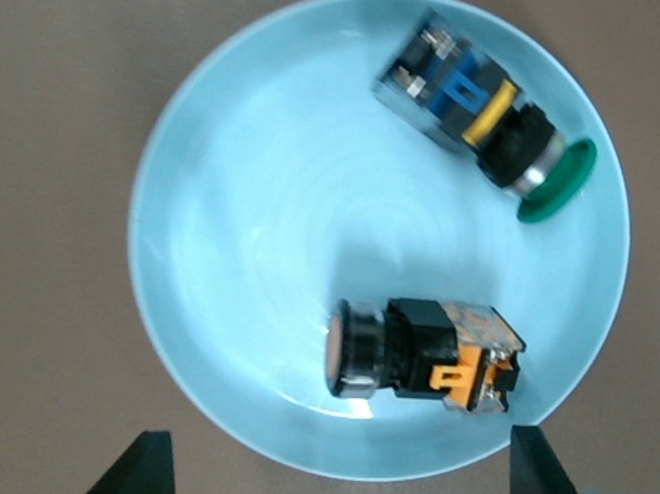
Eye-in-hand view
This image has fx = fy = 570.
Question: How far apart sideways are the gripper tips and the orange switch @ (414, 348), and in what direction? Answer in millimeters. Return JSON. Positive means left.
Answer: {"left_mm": -22}

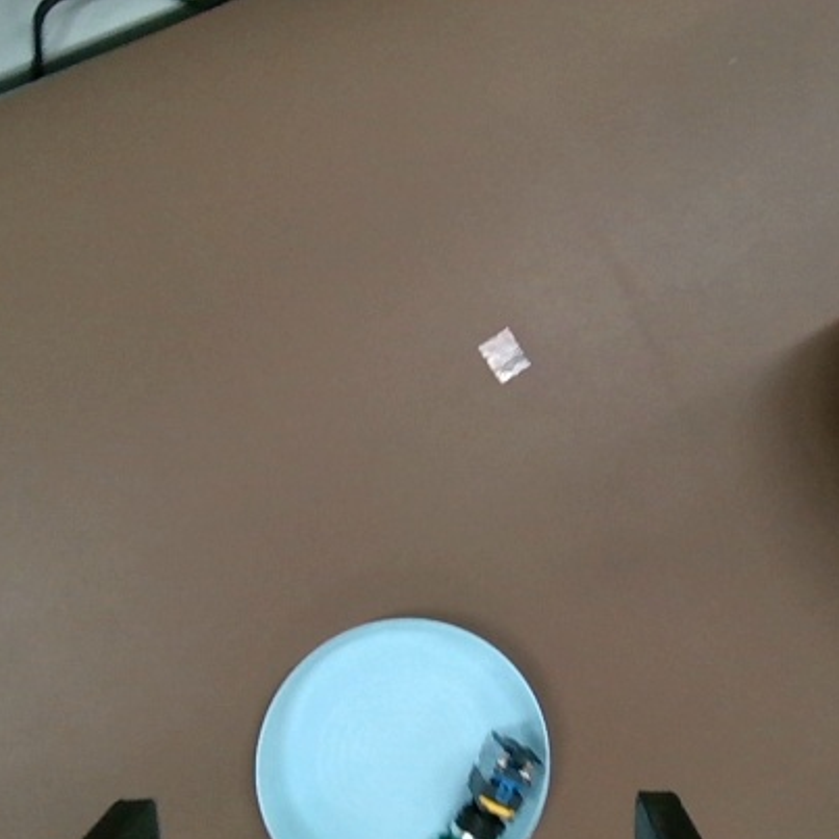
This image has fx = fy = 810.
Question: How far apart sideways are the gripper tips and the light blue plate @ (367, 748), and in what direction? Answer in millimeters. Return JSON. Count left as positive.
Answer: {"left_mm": 46}

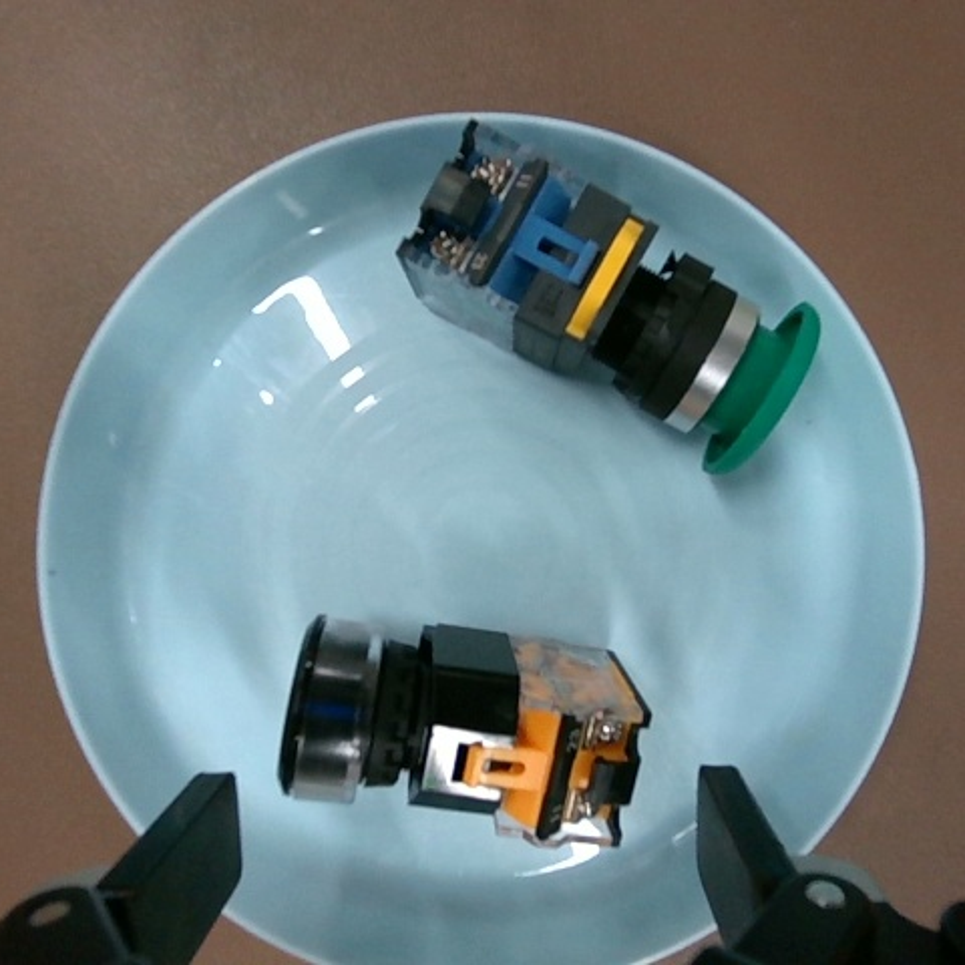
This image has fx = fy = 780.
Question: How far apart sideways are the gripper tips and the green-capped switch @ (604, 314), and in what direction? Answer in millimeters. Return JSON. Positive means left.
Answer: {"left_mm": -25}

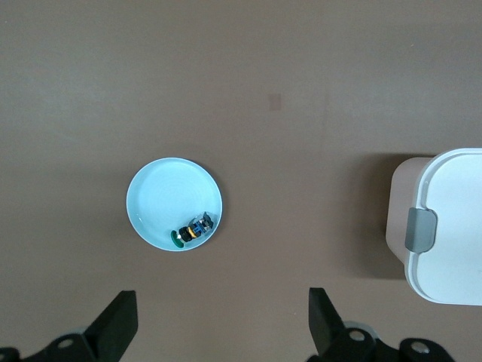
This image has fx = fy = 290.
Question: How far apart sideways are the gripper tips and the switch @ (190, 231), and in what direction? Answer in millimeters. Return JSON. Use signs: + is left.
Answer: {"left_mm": 90}

